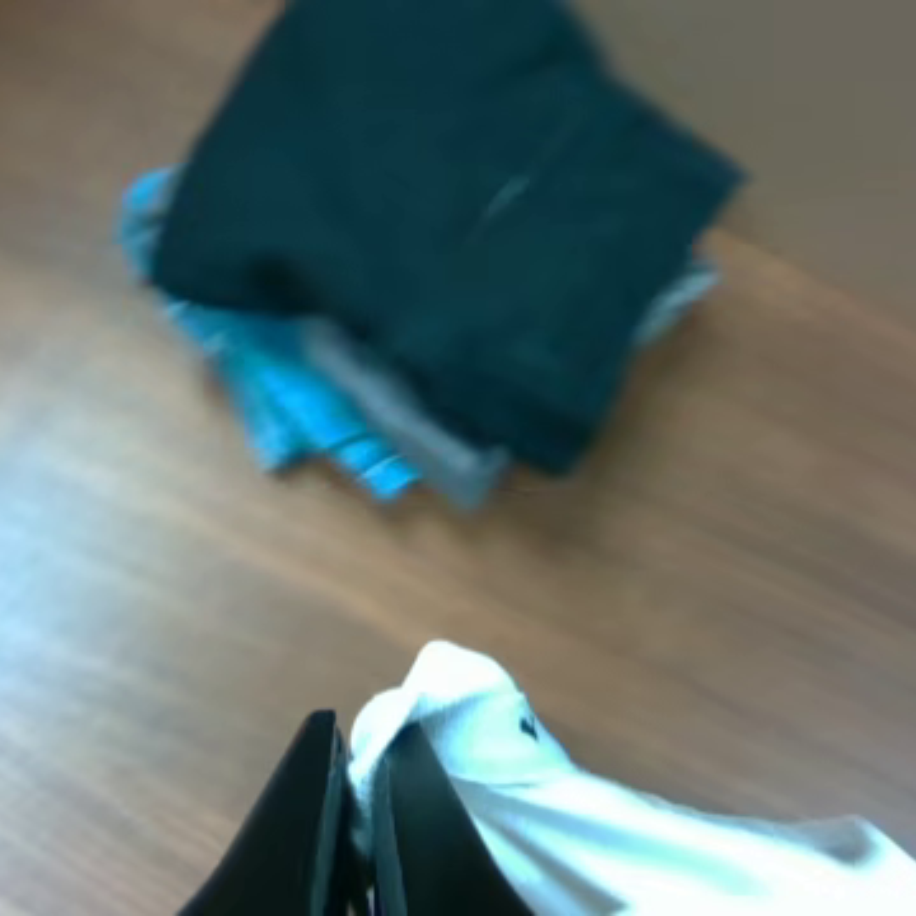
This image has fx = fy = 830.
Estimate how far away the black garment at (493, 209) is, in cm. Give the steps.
True size ≈ 24.1 cm
Edge pixels: (237, 85), (658, 290)
Size in the image = √((658 - 237)² + (290 - 85)²) = 468 px
Depth = focal length × true size / size in the image = 830 × 24.1 / 468 = 42.7 cm
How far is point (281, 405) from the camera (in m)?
0.45
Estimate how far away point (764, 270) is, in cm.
59.5
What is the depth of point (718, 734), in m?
0.47
